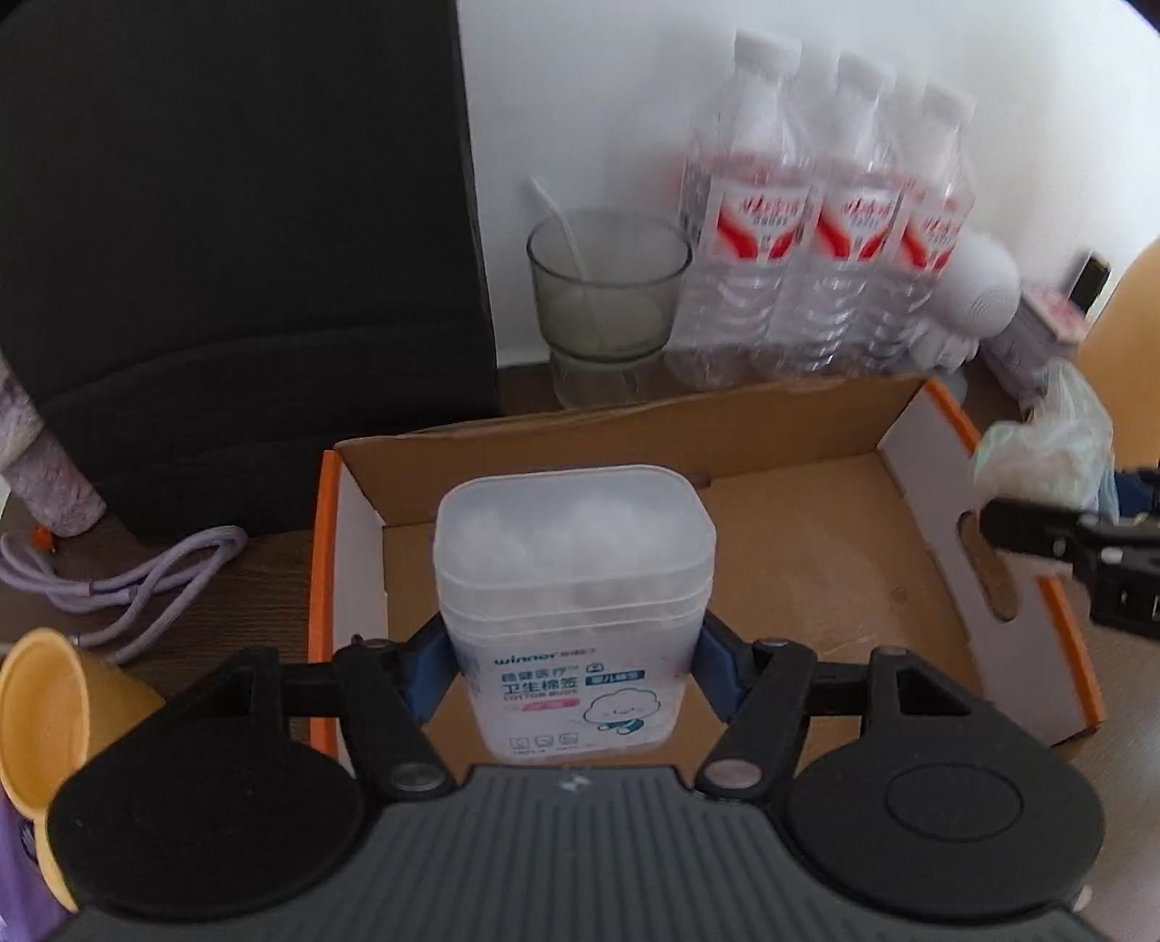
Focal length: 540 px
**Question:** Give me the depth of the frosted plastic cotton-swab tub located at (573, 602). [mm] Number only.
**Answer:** 108

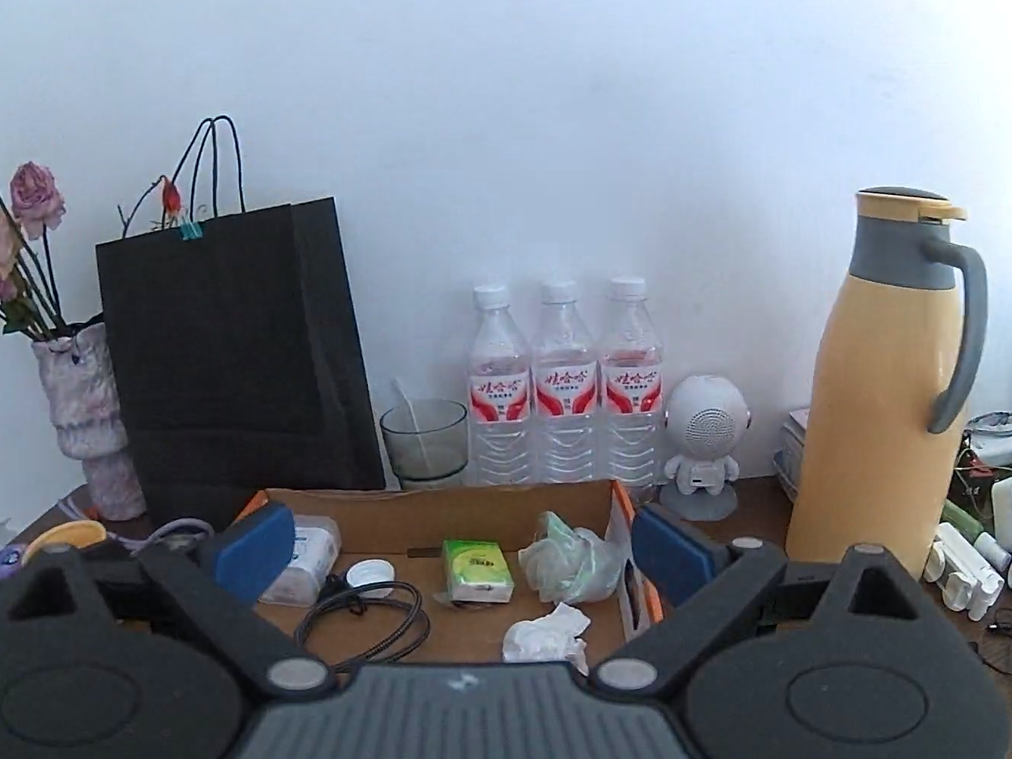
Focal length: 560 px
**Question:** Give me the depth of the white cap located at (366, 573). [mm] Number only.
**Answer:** 461

